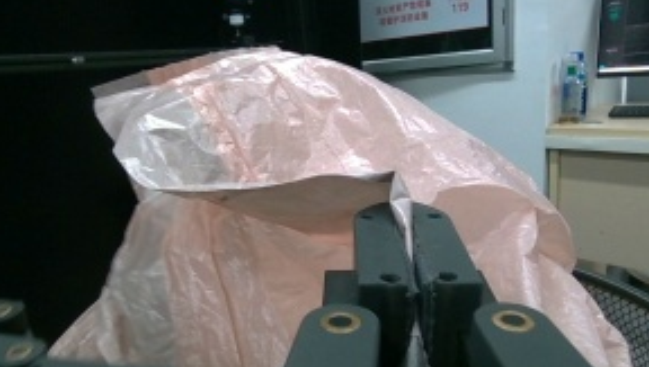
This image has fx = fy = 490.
Tell me which of the spot at (x=233, y=21) and the spot at (x=21, y=239) sits nearer to the lens.
[1] the spot at (x=21, y=239) [2] the spot at (x=233, y=21)
Answer:
[1] the spot at (x=21, y=239)
Please tell me the depth of the spot at (x=68, y=124) as seen from the camera.
[1] 130 cm [2] 234 cm
Answer:
[1] 130 cm
Estimate the distance from the camera to the spot at (x=589, y=178).
[1] 141 cm [2] 271 cm
Answer:
[1] 141 cm
In this picture, how far from the camera is the spot at (x=145, y=34)?
[1] 47 cm [2] 68 cm [3] 140 cm [4] 97 cm
Answer:
[3] 140 cm
the depth at the spot at (x=16, y=111)?
[1] 121 cm [2] 232 cm
Answer:
[1] 121 cm
